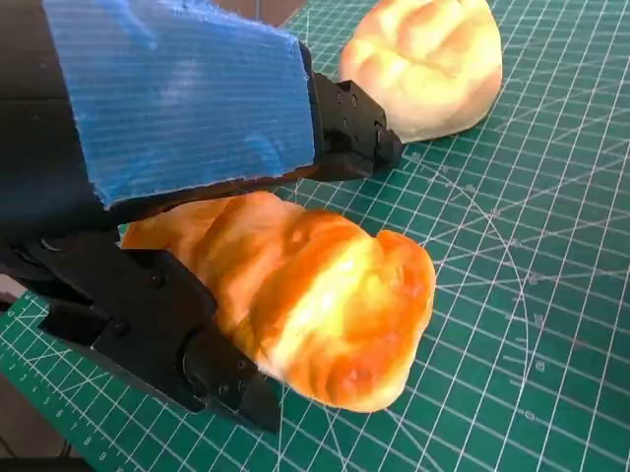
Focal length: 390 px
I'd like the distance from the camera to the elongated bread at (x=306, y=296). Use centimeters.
It's about 11.2 centimeters away.
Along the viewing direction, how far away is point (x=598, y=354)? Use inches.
Estimated at 4.8 inches.
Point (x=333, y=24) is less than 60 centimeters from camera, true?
Yes.
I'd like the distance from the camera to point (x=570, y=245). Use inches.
Close to 5.6 inches.
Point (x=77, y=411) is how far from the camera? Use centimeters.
The depth is 15.1 centimeters.
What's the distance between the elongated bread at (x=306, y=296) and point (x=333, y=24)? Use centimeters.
Best guess: 22.1 centimeters.
